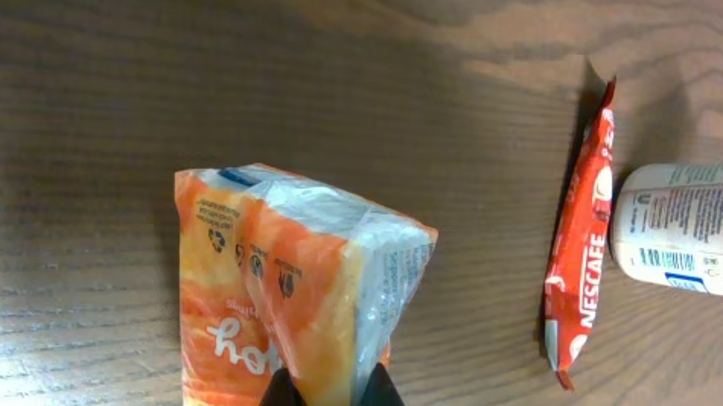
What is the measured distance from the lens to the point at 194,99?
0.142 metres

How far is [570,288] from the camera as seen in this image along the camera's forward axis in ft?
0.818

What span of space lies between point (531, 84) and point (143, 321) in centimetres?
19.4

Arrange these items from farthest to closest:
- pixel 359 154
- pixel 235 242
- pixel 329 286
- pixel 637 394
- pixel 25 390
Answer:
1. pixel 637 394
2. pixel 359 154
3. pixel 25 390
4. pixel 235 242
5. pixel 329 286

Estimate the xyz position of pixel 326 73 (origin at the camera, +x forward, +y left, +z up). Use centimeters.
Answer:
(16.9, 1.2, 4.4)

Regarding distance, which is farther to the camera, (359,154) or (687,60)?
(687,60)

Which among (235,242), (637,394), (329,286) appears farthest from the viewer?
(637,394)

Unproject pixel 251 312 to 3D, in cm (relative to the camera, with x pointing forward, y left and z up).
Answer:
(10.1, 2.3, -2.3)

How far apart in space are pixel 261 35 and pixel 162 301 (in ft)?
0.284

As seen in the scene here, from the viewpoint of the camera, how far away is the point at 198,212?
9.9 cm

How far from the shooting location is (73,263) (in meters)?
0.124

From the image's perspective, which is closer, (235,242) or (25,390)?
(235,242)

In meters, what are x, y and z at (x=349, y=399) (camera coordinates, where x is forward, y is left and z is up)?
(0.076, 0.002, -0.031)

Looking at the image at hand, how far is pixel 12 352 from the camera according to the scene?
0.382 ft

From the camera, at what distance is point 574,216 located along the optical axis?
0.249 meters

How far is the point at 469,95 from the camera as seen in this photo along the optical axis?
0.212m

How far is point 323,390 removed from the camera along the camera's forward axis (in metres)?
0.075

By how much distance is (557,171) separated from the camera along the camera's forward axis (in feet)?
0.829

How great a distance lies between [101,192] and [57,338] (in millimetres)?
41

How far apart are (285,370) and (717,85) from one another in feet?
1.271

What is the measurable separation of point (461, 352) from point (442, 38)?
0.434ft

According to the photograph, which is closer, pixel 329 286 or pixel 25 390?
pixel 329 286

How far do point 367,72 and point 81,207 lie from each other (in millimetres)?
105
